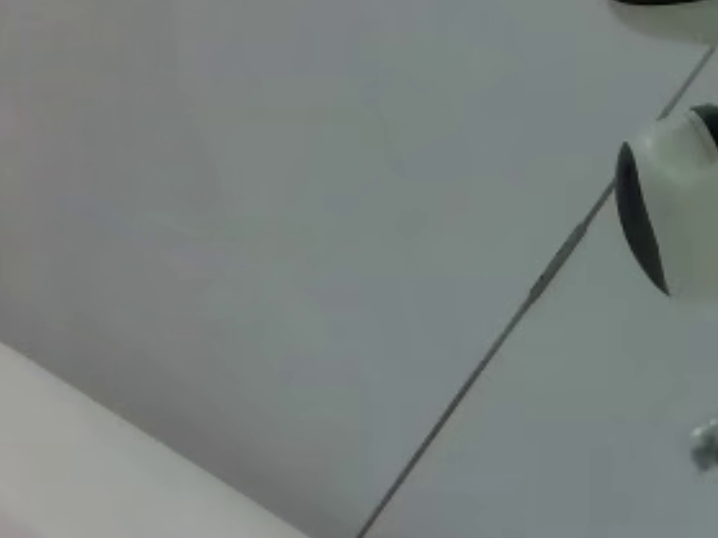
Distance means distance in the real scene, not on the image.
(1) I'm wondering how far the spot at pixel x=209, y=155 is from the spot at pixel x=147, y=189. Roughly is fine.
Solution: About 3 cm apart.
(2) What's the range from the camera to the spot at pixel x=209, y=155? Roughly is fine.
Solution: Looks like 79 cm.
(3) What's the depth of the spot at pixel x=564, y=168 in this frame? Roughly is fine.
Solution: I'd say 78 cm.
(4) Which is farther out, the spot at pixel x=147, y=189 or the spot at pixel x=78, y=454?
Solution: That's the spot at pixel x=147, y=189.
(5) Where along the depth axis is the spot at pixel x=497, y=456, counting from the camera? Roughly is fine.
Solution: Its depth is about 80 cm.
